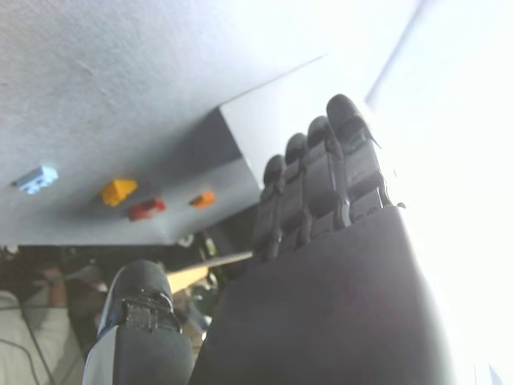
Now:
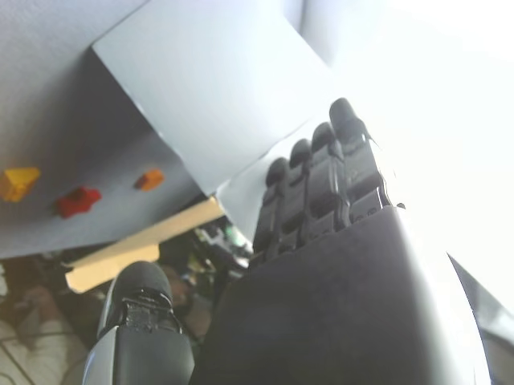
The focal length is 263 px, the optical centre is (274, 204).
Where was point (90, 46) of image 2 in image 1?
[217, 107]
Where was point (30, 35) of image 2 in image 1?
[185, 97]
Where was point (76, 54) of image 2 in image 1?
[206, 111]
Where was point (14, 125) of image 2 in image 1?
[140, 151]
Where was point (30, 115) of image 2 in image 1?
[154, 145]
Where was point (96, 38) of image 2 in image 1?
[224, 102]
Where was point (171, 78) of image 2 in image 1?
[275, 144]
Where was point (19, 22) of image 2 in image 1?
[184, 89]
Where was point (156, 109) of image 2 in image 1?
[259, 166]
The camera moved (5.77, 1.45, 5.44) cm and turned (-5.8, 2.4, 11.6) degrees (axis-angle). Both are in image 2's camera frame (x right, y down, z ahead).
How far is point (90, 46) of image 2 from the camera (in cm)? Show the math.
In image 1: (217, 107)
Lens distortion: small
Corrected for the turn = (217, 107) rotated by (5.8, -2.4, -11.6) degrees = (181, 90)
Shift in x = 181 − 90 = 91 px
Pixels from centre = 181 − 274 = -93 px
Depth = (focal length × move right − pixels from centre × move ahead) ÷ shift = (263 × 5.77 − (-93) × 5.44) ÷ 91 = (1517.51 − (-505.92)) ÷ 91 = 2023.43 ÷ 91 = 22.2 cm
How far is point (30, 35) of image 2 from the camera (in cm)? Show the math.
In image 1: (185, 97)
Lens distortion: too large to triangulate
Depth ≈ 18.1 cm
